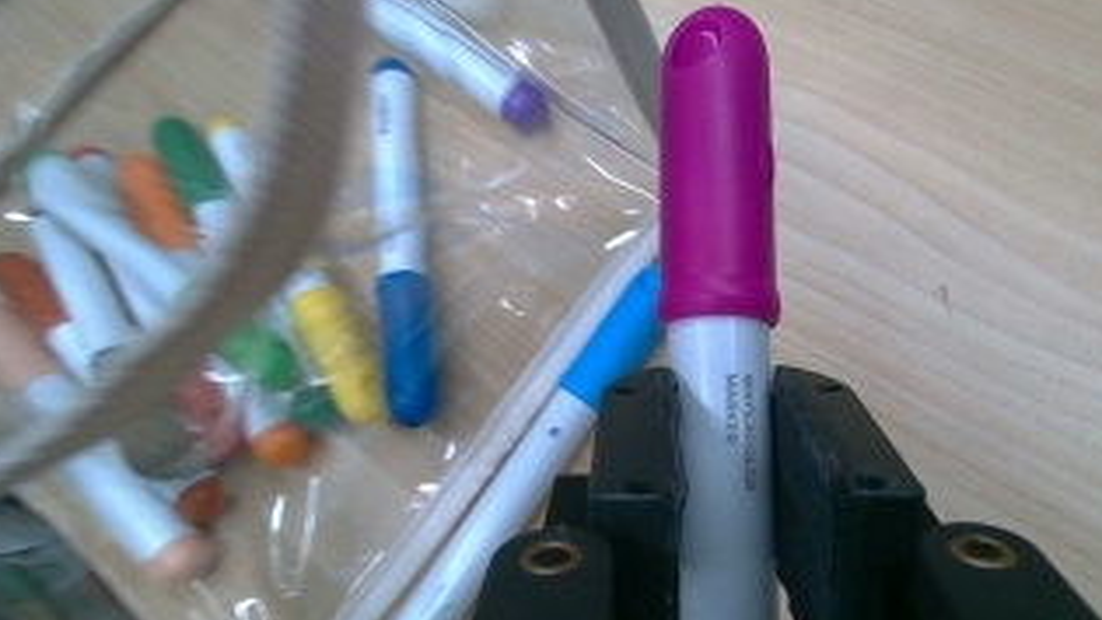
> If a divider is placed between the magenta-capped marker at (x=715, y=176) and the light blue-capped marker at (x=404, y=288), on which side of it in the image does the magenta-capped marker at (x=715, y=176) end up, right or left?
Right
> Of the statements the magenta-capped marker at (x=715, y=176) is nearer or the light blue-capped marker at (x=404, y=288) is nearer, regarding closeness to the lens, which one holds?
The magenta-capped marker is nearer
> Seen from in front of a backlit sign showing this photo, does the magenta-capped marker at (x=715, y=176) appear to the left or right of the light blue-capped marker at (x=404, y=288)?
Right
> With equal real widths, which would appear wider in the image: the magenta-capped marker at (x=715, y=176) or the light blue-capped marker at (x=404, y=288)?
The magenta-capped marker
